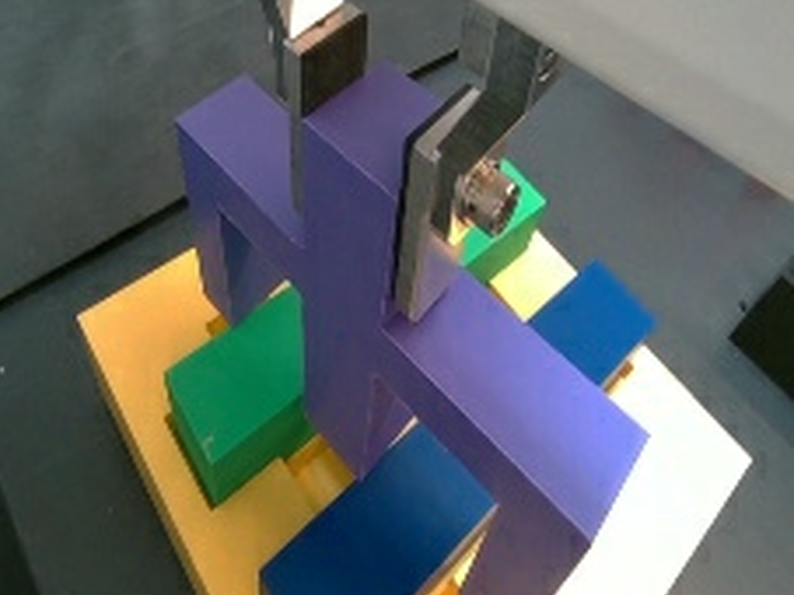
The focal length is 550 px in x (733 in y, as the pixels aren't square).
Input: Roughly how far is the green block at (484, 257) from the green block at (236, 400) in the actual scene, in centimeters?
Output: approximately 13.4 centimeters
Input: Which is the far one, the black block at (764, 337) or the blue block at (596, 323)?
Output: the black block
